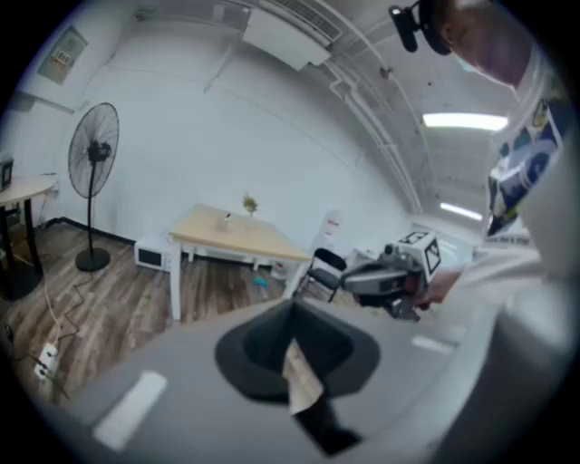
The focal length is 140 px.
distance from camera to point x=217, y=187?
1.46 m

I'd like the distance from the camera to the holder located at x=224, y=224.
0.84 m

Looking at this photo, what's the depth of point x=394, y=294?
0.20 m

Which is further into the scene, point x=279, y=115 or point x=196, y=142?
Point x=279, y=115

What's nearer the camera in this picture, point x=180, y=126 or point x=257, y=269?
Point x=180, y=126

From the camera, how far is point x=223, y=280?
1.48 m

Give me the direct distance from point x=279, y=115 to the holder located at x=224, y=224.
1.64 m

